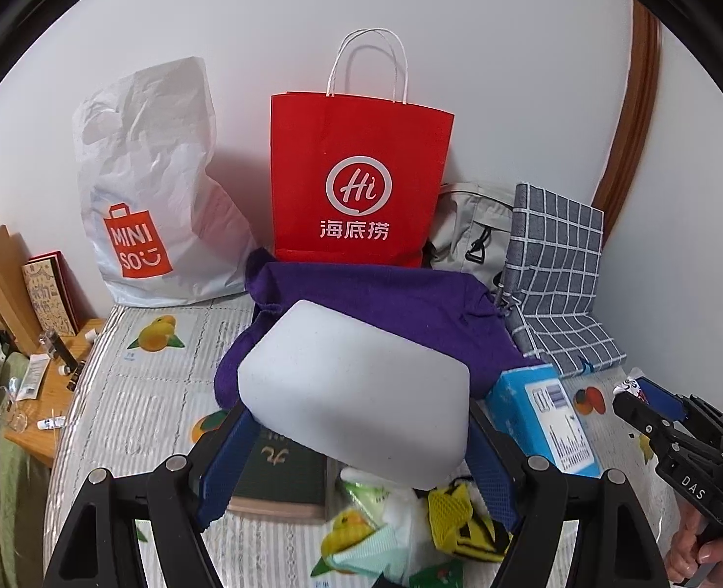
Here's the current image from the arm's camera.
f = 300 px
What's the camera depth reading for the point at column 396, row 125? A rough figure will do. -> Approximately 0.33 metres.
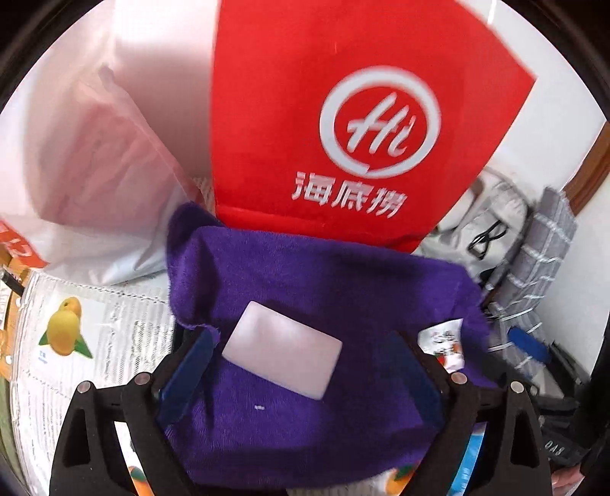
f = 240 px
What's the camera depth reading for the point at column 199, row 287? A rough figure will do. -> Approximately 0.18 metres.
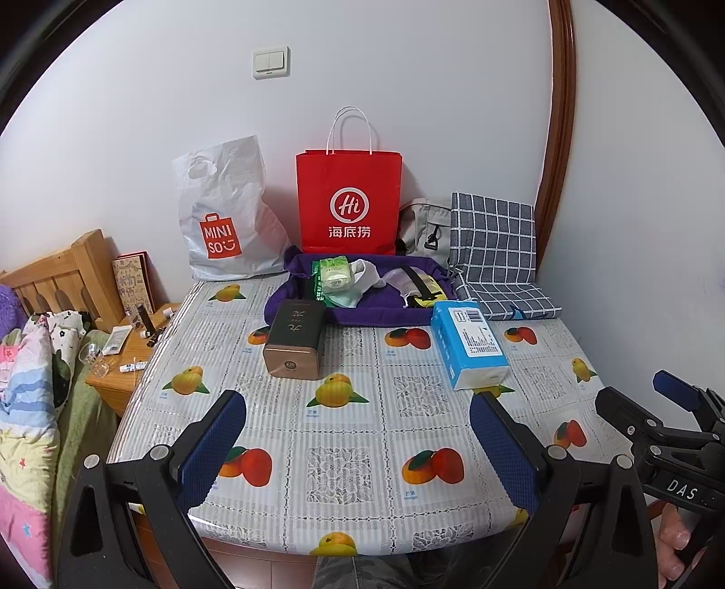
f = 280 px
What's the camera depth reading for the point at column 222, row 125? A rough figure will do. -> Approximately 0.52 metres.
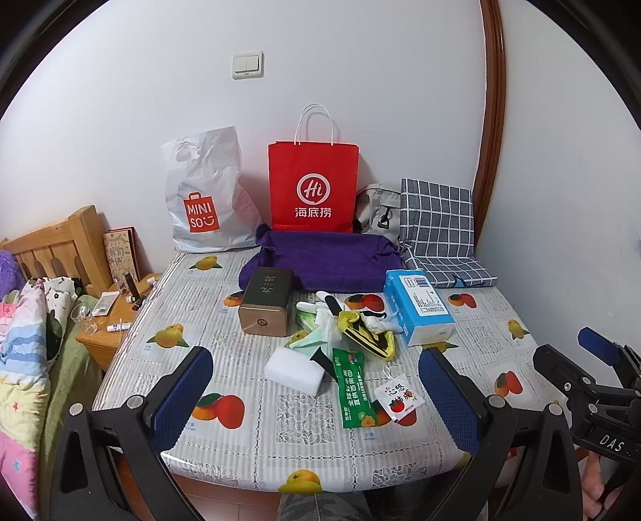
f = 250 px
What's the camera depth reading for the point at column 438, row 253? A rough figure will do. -> Approximately 0.64 metres.
